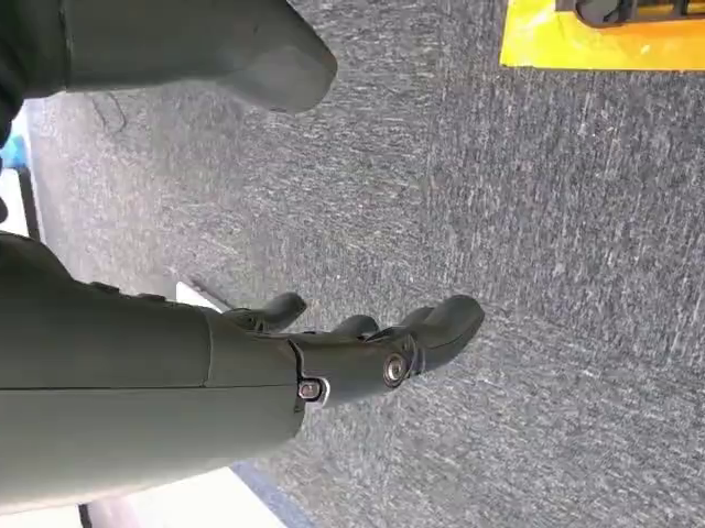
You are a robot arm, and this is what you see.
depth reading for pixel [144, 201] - 1456 millimeters.
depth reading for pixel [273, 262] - 1029 millimeters.
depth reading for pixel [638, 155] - 515 millimeters.
